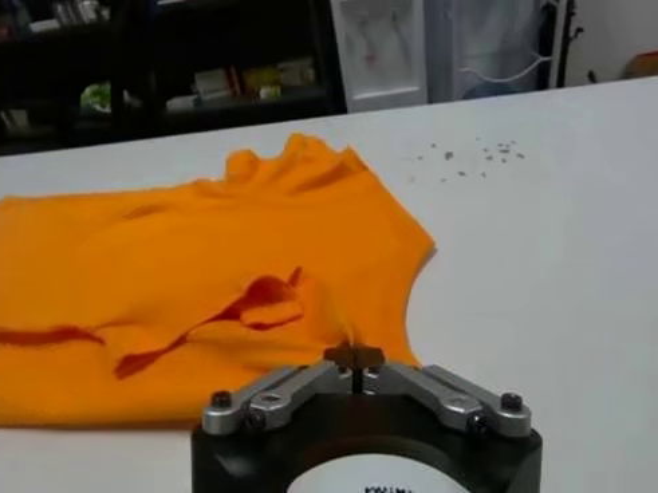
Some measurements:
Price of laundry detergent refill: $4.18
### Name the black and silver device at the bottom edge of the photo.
A robot gripper.

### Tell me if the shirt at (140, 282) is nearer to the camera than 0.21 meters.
No.

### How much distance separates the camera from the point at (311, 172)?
0.459 meters.

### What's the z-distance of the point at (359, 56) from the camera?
1.541 meters.

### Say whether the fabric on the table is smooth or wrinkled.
Wrinkled and bunched up.

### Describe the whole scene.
An orange garment lies rumpled on a white table, with a black and silver gripper reaching over its near edge. Some small dark marks are scattered on the tabletop to the right of it. Behind the table are dark shelves holding assorted items and some pale storage furniture.

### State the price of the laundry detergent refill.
The laundry detergent refill costs $4.18.

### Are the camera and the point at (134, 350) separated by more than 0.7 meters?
No.

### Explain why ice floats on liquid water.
Ice floats because it is less dense than liquid water.

